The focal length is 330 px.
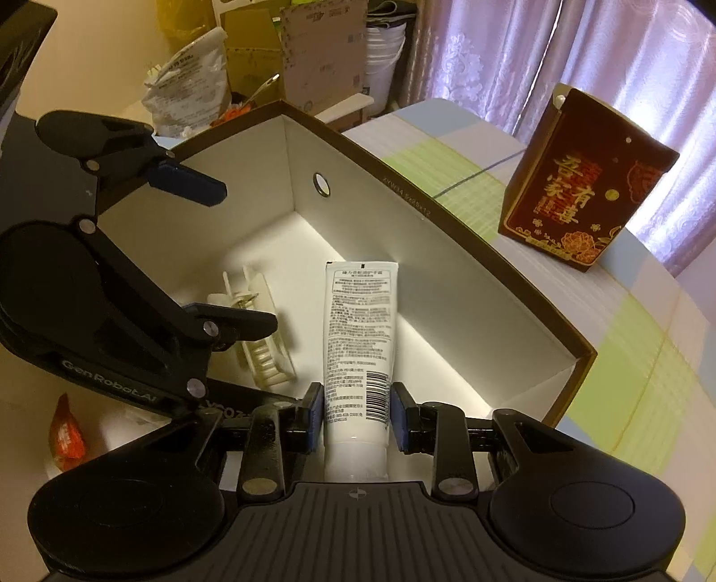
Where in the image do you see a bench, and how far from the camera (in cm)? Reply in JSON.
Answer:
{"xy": [635, 340], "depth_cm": 24.0}

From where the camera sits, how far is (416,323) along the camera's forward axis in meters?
0.235

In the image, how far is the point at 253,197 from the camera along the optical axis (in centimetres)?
24.3

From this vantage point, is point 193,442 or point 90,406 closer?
point 193,442

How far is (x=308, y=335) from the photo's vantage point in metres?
0.238

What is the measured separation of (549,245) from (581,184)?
0.262 feet

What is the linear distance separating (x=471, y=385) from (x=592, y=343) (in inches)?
5.22

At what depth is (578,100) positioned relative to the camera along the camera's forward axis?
0.148 meters

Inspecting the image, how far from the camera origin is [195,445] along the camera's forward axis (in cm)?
6.6

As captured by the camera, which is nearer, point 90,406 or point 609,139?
point 609,139

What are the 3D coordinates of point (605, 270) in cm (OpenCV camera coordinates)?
(26.8, -3.6, 27.7)

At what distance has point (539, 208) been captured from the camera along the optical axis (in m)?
0.241

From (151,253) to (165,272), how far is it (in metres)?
0.025

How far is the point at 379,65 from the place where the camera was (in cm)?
103.6

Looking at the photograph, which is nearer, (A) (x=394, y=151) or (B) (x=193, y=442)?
(B) (x=193, y=442)

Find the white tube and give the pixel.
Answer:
(360,340)

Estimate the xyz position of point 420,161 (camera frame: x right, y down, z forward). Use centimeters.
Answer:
(7.5, -15.7, 33.7)

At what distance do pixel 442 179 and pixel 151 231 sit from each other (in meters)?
0.277

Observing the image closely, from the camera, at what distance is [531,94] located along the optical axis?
0.895 meters

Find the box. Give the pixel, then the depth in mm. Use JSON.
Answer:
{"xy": [470, 250], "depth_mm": 148}
